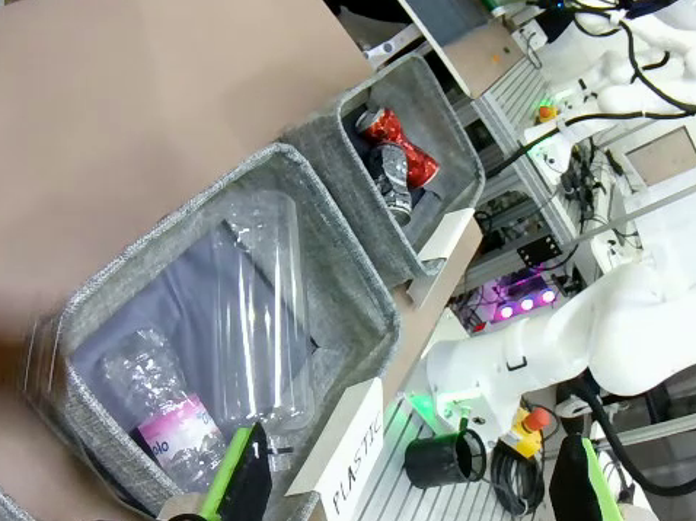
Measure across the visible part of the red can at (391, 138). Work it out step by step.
Real size ≈ 11.9 cm
Endpoints: (366, 112), (430, 180)
Size in pixels = √((430 - 366)² + (180 - 112)²) = 93 px
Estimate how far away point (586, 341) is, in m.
0.69
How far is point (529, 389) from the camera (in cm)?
77.5
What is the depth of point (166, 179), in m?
0.48
